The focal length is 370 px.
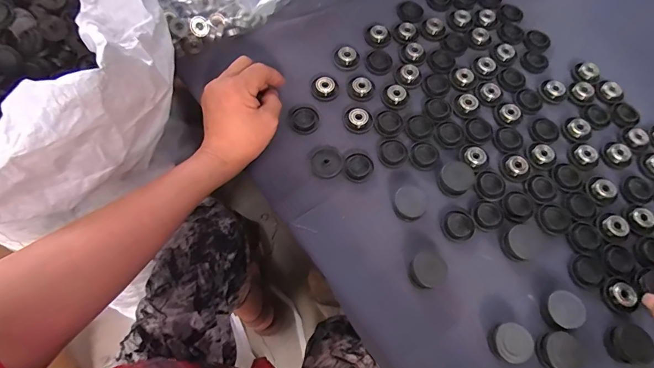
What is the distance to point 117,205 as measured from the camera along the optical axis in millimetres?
319

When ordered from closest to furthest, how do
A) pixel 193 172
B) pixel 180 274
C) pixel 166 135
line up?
pixel 193 172, pixel 180 274, pixel 166 135

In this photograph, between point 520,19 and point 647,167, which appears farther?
point 520,19

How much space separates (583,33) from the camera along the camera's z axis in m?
0.498

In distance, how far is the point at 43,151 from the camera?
0.301 m

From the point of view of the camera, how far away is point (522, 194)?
0.391 m

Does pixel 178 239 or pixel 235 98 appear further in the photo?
pixel 178 239

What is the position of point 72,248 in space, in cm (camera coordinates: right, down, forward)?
(-19.8, 5.0, 28.7)

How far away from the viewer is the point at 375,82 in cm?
44.2

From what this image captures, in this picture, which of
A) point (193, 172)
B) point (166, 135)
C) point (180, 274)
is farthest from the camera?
point (166, 135)

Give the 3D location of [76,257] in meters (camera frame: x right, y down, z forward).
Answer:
(-0.193, 0.056, 0.286)

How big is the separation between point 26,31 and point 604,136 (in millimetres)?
719

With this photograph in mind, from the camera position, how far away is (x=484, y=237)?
14.71 inches

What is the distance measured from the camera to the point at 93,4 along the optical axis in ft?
1.284

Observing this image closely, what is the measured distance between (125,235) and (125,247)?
1.1 centimetres

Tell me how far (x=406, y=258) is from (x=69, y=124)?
1.049 ft

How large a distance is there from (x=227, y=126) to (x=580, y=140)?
393mm

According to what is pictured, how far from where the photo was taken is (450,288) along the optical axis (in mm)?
358

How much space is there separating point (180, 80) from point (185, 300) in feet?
0.910

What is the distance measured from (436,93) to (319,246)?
0.228 m

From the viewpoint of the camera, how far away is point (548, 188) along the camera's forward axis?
39.5cm

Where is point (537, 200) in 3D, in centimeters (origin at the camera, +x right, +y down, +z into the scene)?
(22.1, 1.7, 39.0)
